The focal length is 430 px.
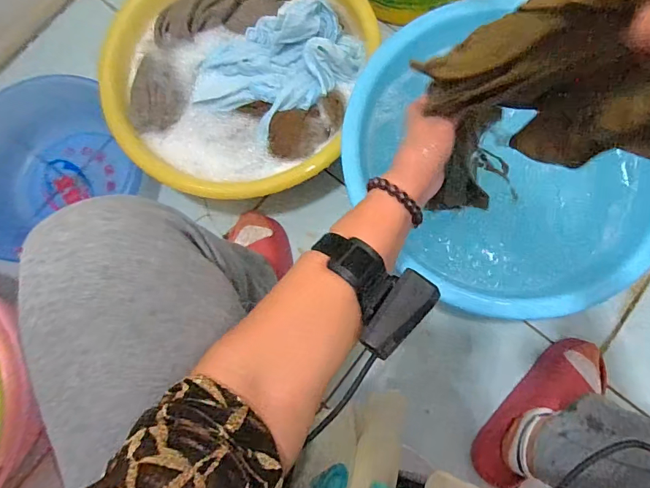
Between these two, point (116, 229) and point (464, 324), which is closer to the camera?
point (116, 229)

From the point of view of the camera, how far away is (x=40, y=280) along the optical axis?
0.28m

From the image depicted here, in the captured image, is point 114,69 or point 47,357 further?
point 114,69

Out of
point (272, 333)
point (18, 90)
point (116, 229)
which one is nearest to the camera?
point (116, 229)

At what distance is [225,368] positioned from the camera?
0.990 feet

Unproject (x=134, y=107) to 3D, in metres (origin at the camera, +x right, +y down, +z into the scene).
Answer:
(-0.286, -0.213, 0.695)

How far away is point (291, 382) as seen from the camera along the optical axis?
0.31m

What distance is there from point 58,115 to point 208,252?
66.9 centimetres

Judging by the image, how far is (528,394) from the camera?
2.062 ft

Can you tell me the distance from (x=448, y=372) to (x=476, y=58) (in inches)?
20.59

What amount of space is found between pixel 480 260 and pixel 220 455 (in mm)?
442

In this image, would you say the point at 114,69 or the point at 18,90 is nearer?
the point at 114,69

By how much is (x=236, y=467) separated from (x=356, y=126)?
1.436 feet

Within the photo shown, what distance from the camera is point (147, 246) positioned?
293 mm

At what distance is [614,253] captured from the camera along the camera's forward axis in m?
0.53

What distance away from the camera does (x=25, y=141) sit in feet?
2.70

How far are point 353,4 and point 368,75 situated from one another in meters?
0.16

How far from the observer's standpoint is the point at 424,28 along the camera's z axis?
575 mm

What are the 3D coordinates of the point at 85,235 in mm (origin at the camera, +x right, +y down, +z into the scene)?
(-139, -7, 280)

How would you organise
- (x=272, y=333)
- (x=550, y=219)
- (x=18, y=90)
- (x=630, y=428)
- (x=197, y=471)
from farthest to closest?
(x=18, y=90) > (x=550, y=219) > (x=630, y=428) > (x=272, y=333) > (x=197, y=471)

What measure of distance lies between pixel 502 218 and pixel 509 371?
0.25 meters

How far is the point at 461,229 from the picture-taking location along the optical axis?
0.60 meters

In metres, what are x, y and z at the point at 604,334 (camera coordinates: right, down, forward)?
(0.448, 0.145, 0.652)
